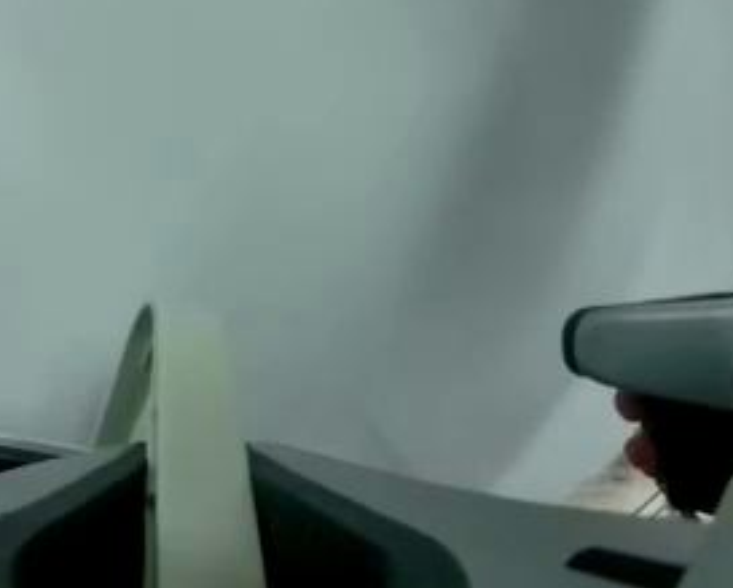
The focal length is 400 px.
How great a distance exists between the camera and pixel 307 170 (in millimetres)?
262

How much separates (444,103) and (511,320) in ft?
0.758

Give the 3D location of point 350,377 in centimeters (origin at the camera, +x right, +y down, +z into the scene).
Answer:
(-1.3, 7.6, 38.3)

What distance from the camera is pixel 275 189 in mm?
259

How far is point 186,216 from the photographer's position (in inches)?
9.54

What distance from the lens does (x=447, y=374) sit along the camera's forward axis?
1.423 ft

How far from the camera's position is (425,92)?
26.8cm

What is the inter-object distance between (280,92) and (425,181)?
0.410 feet

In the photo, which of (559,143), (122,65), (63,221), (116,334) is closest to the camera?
(122,65)

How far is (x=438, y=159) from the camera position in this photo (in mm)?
299

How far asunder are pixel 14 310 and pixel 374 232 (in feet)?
0.918

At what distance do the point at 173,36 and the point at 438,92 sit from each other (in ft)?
0.582

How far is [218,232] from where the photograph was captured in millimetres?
258

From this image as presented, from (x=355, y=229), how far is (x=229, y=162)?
4.15 inches

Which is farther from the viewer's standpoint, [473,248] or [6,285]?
[473,248]

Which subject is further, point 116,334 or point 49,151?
point 116,334

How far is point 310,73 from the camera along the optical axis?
22.9cm

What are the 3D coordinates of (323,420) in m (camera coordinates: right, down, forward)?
(-0.038, 0.125, 0.405)

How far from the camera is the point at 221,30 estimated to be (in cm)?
19.4

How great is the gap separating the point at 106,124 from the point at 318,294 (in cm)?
19.7

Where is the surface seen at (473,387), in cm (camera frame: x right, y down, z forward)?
(11.8, 10.0, 46.4)

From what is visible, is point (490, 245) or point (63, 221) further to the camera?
point (490, 245)

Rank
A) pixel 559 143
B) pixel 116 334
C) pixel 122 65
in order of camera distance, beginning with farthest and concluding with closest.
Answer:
pixel 559 143 > pixel 116 334 > pixel 122 65
